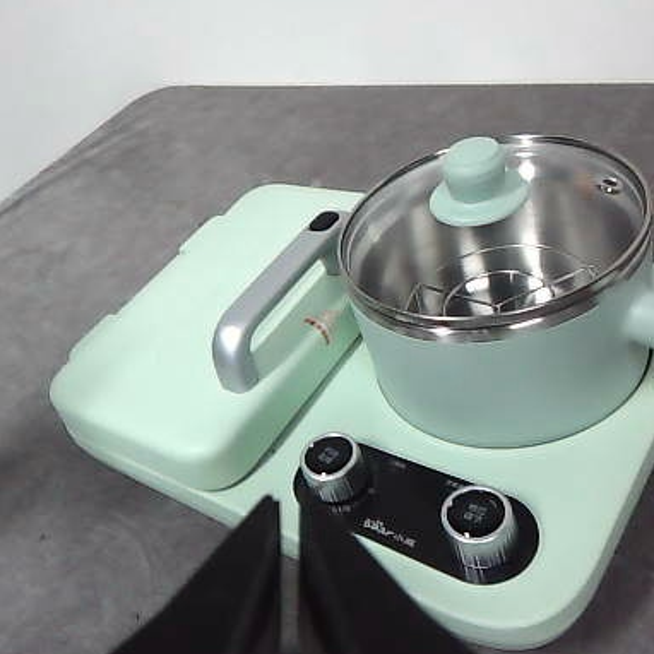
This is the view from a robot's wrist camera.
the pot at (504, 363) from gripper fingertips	263 mm
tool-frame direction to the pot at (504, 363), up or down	down
